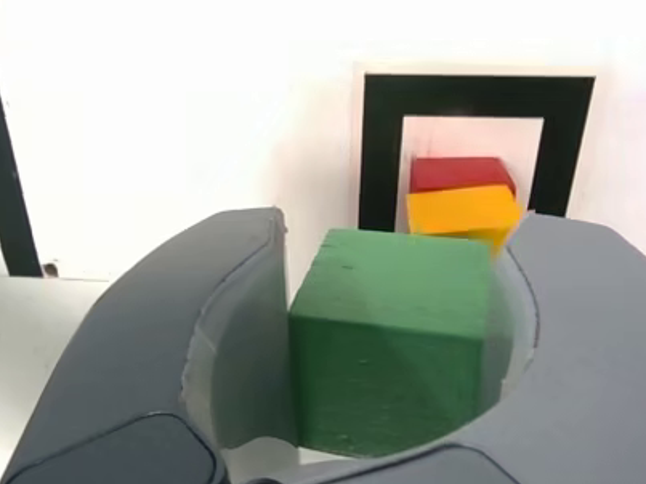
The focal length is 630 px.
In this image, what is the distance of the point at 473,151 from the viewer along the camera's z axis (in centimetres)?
29.2

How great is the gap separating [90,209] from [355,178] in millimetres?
135

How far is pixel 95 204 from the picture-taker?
0.312 m

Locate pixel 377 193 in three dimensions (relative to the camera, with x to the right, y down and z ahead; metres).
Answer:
(0.026, -0.023, 0.303)

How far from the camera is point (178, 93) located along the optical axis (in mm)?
286

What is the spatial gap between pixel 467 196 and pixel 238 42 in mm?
119

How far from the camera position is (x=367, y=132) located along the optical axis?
0.290m

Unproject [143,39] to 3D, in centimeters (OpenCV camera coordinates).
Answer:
(-8.0, -9.0, 27.6)

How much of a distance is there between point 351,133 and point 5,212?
18.3 cm

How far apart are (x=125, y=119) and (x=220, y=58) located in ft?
0.179

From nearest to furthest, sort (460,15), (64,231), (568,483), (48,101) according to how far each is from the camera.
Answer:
(568,483), (460,15), (48,101), (64,231)

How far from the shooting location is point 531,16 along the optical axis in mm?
267

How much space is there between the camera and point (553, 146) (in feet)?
0.950

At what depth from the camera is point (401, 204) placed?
12.00 inches

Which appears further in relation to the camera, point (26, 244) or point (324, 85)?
point (26, 244)

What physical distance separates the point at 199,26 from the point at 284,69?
1.62 inches

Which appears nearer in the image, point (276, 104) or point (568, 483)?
point (568, 483)

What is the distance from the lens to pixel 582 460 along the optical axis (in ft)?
0.200

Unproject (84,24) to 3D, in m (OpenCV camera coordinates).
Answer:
(-0.106, -0.096, 0.274)

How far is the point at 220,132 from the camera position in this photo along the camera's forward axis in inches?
11.54

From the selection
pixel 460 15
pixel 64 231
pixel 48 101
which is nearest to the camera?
pixel 460 15

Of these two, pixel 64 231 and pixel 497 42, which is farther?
pixel 64 231
